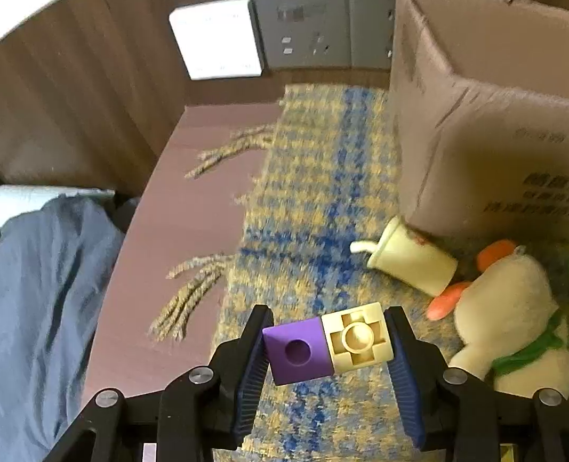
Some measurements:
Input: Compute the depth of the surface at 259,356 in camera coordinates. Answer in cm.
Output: Estimated at 9.4 centimeters.
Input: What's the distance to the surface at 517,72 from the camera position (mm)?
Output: 198 millimeters.
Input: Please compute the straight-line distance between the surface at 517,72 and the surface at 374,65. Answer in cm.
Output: I'd say 12.9 centimeters.
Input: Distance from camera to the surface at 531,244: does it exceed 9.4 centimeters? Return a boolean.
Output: True
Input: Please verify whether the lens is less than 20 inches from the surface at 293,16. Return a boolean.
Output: True
